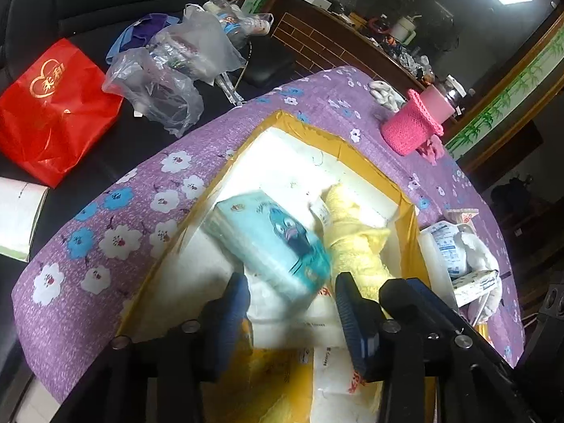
How long is the blue tissue pack physically? Use inches.
Roughly 3.0 inches.
need distance the blue tissue pack located at (269, 238) to the yellow-rimmed foam box located at (409, 216)
Use inches.
Roughly 7.2 inches.
Looking at this photo, is the yellow-rimmed foam box or the blue tissue pack farther from where the picture was taken?
The yellow-rimmed foam box.
